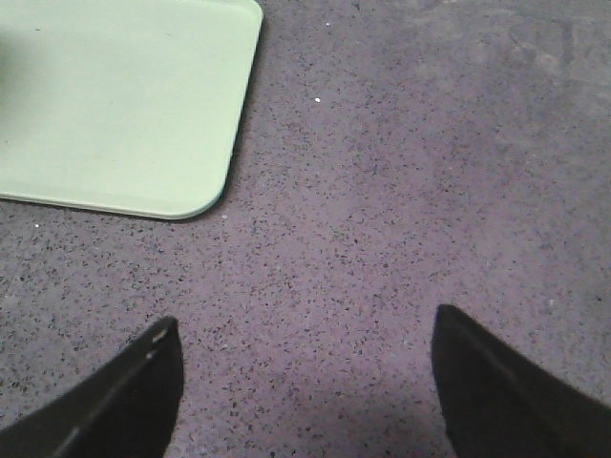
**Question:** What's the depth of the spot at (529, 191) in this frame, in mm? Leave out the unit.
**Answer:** 363

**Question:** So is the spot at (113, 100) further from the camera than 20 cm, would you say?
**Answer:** Yep.

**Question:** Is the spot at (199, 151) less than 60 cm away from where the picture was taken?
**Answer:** Yep.

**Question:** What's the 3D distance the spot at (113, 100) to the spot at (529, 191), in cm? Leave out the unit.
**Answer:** 33.5

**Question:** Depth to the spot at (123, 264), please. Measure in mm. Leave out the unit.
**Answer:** 301

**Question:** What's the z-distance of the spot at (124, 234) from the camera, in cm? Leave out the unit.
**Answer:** 31.4

